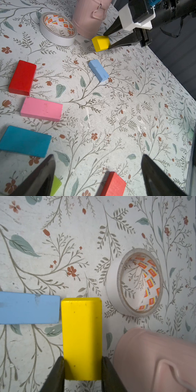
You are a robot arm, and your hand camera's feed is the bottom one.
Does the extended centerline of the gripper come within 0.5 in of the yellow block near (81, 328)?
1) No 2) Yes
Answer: 1) No
